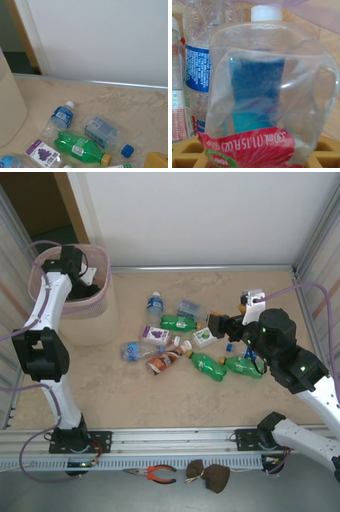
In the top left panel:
Q1. How far apart are the jaw tips and the blue cap at (x=126, y=150)? Roughly is fine.
A1. Roughly 37 centimeters

Q2. How far left or right should I steer the arm to line up with the grape-labelled bottle at (x=44, y=154)? Roughly is fine.
A2. Left: 6 centimeters

Q3. Forward distance along the gripper's axis, fingertips to the green bottle at (x=80, y=147)? Roughly is fine.
A3. Roughly 26 centimeters

Q4. How far left/right must the TCP travel to sit in line with the green bottle at (x=80, y=147)? Roughly is fine.
A4. Right: 3 centimeters

Q5. In the approach direction, what's the distance between the fingertips and the grape-labelled bottle at (x=44, y=154)? Roughly is fine.
A5. Roughly 27 centimeters

